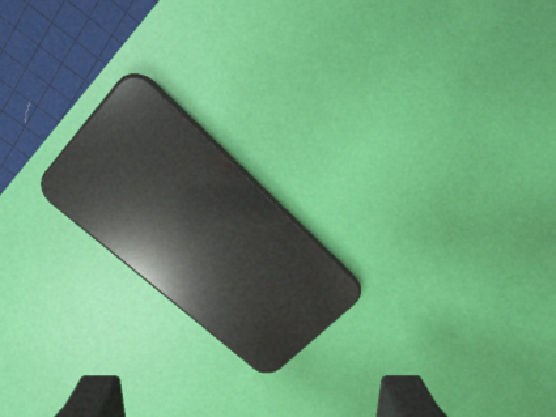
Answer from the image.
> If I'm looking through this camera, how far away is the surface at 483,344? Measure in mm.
221 mm
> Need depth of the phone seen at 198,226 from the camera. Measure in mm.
185 mm
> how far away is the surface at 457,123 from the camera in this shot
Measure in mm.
193 mm
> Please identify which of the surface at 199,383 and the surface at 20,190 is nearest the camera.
The surface at 20,190
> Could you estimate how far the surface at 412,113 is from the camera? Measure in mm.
190 mm
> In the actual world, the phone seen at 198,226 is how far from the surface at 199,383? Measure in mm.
93 mm
